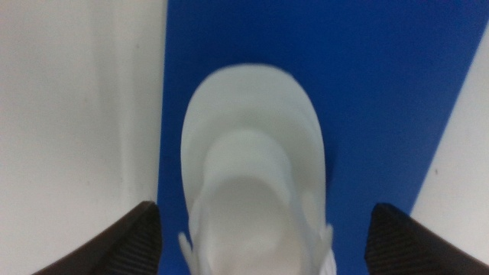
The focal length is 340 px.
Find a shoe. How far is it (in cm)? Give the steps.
Location: (256, 176)
Edge pixels: (181, 169), (324, 169)
Size in the image = 324 − 181 = 143 px
True size ≈ 5.9 cm
Distance = focal length × true size ÷ size in the image = 340 × 5.9 ÷ 143 = 14.0 cm
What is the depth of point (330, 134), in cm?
13.7
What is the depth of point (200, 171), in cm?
14.0
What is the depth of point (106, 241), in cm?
9.0
